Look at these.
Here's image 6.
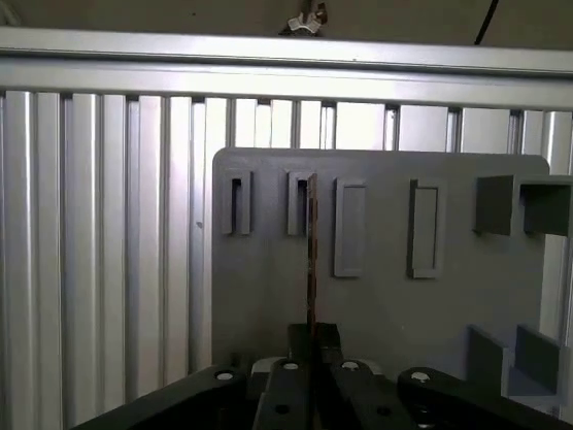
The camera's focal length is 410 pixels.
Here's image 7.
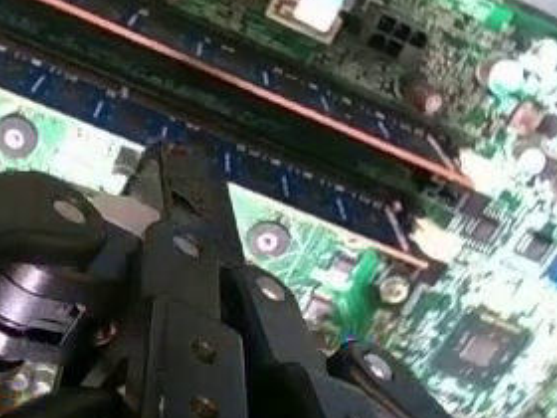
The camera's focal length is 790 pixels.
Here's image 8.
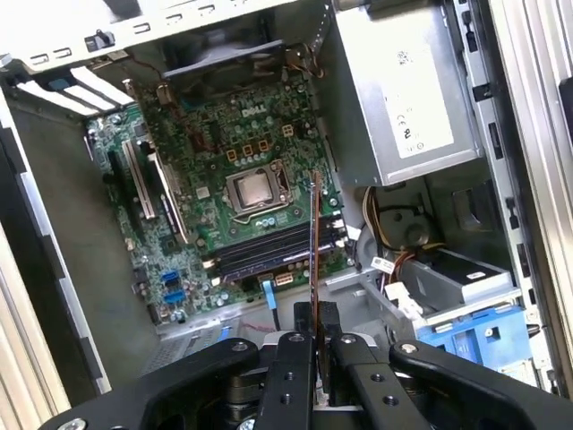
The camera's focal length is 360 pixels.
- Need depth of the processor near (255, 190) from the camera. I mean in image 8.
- The camera is 394 mm from the processor near (255, 190).
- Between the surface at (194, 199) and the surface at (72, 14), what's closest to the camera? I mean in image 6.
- That's the surface at (194, 199).
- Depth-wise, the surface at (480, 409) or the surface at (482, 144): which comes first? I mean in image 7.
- Going with the surface at (482, 144).
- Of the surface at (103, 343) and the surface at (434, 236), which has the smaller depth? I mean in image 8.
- The surface at (103, 343) is closest.
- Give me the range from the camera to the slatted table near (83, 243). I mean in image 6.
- I'd estimate 249 mm.
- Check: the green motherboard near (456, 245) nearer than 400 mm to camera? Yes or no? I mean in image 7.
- Yes.
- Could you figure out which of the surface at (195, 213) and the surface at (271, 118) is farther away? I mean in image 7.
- The surface at (271, 118), by depth.
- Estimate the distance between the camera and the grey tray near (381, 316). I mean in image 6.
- Looks like 251 mm.
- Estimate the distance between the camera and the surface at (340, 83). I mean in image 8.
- 290 mm, roughly.
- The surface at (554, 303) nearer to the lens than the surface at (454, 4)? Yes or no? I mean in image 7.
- No.
